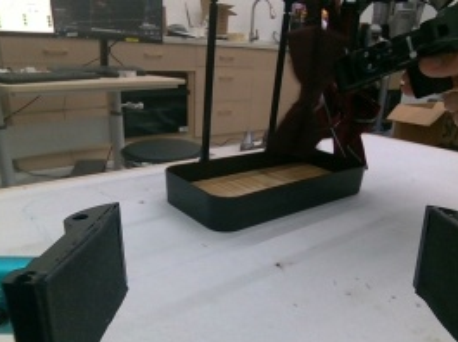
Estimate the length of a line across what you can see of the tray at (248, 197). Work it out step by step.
Real span ≈ 19.8 cm
Edges: (170, 203), (361, 174)
Span in pixels = √((361 - 170)² + (203 - 174)²) = 193 px
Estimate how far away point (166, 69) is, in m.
2.42
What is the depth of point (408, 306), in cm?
22.6
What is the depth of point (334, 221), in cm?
33.6
